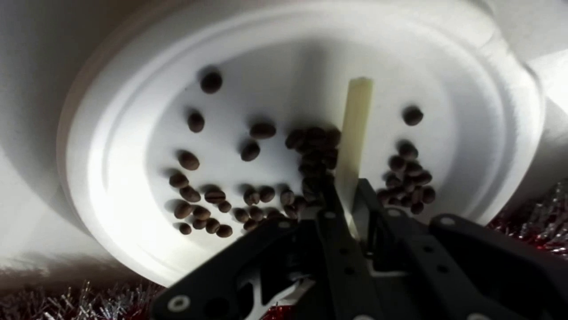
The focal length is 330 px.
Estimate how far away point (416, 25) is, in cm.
11.6
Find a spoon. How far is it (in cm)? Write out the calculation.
Location: (356, 116)
Endpoints: (338, 155), (361, 158)
Size in the image = sqrt((361 - 338)**2 + (158 - 155)**2) = 23 px
True size ~ 1.0 cm
Distance = focal length * true size / size in the image = 330 * 1.0 / 23 = 14.3 cm
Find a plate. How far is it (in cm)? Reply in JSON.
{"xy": [266, 84], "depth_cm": 13.6}
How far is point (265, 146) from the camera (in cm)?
15.9
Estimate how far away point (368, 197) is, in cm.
14.5
